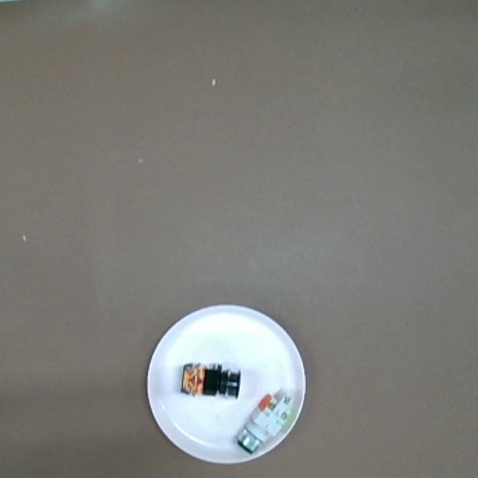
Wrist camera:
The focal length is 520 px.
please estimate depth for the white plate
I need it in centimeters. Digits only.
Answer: 62.2
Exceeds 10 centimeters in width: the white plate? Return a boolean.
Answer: true
